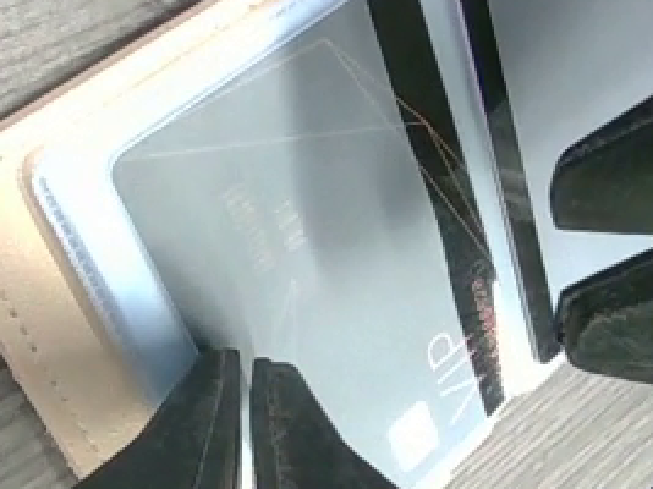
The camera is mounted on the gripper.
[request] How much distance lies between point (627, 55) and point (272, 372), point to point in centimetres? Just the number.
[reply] 9.8
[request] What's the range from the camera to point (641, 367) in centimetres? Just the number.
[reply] 14.3
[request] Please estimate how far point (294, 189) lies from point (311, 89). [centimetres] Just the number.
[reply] 1.4
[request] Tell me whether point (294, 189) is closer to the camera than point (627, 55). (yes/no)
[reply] yes
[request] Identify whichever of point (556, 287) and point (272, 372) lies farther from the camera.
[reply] point (556, 287)
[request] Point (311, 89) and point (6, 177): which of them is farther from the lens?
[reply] point (311, 89)
